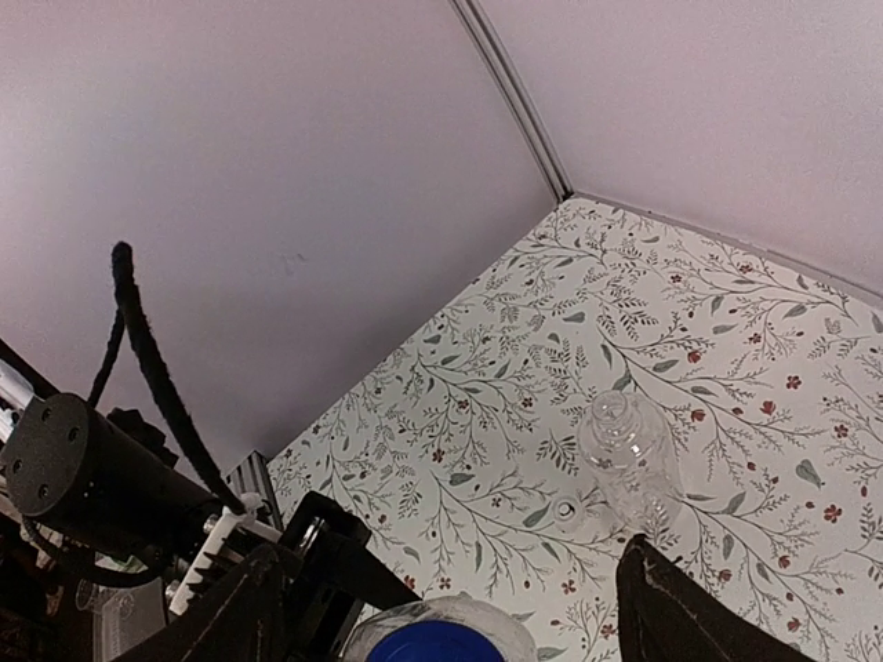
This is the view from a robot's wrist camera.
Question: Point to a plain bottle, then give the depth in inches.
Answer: [628, 444], 11.8 inches

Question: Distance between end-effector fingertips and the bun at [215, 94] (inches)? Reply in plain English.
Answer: I can't spot any bun.

